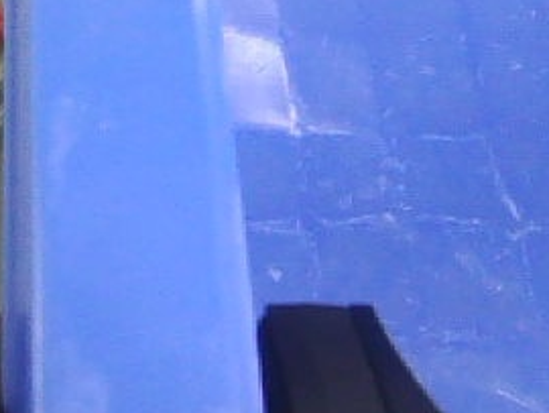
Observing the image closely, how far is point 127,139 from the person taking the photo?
10.2 centimetres

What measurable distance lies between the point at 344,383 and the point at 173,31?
1.49 inches

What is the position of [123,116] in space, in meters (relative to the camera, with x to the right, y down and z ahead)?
(-0.015, -0.009, 0.103)

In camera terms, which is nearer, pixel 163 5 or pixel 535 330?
pixel 163 5

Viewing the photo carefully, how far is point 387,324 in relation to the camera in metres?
0.292

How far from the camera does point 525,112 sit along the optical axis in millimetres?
322

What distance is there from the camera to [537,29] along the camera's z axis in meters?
0.331

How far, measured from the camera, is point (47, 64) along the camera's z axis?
10.1cm

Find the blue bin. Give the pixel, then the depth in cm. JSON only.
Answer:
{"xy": [509, 245], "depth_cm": 30.7}

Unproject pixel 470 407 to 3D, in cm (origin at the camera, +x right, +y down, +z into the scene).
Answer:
(5.1, 5.3, 29.1)

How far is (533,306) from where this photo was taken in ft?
0.984

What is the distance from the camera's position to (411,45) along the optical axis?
0.320 metres

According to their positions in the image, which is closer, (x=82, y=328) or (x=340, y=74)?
(x=82, y=328)

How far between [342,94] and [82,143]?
215mm

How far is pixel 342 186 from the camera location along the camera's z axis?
0.990 feet

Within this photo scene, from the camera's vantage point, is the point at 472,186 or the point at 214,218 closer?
the point at 214,218

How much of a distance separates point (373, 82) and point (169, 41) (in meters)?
0.215

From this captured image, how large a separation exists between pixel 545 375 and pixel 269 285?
76 mm
